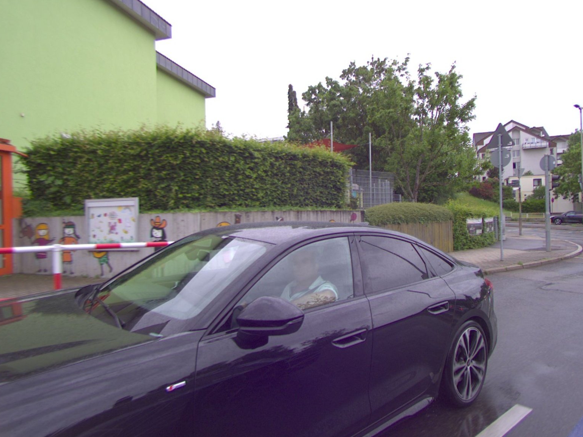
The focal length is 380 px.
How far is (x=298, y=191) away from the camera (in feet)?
34.6

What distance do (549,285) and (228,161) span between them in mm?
7565

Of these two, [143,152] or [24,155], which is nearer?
[143,152]

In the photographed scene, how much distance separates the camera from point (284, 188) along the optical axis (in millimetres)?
10204

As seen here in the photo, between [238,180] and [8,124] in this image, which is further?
[8,124]

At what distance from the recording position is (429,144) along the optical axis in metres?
24.3

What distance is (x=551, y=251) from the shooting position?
13136mm

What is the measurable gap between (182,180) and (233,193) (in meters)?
1.31

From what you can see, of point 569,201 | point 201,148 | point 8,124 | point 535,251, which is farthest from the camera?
point 569,201

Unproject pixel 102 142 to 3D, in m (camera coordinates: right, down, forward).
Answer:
(-4.38, -1.70, 8.93)

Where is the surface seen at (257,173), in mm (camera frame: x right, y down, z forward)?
(-858, -1110, 9672)

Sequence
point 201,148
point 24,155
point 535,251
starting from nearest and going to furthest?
point 201,148, point 24,155, point 535,251

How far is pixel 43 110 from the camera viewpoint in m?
13.7

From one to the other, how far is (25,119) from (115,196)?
23.1ft

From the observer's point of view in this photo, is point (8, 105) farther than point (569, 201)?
No

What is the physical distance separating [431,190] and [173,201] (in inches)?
2207

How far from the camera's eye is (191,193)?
856 centimetres

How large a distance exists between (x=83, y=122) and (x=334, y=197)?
35.3 ft

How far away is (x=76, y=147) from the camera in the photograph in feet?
29.9

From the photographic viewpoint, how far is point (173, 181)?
8.54 metres

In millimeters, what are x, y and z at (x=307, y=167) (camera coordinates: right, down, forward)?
(463, -1394, 10713)

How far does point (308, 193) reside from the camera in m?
10.9

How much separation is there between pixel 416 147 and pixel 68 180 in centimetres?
1963
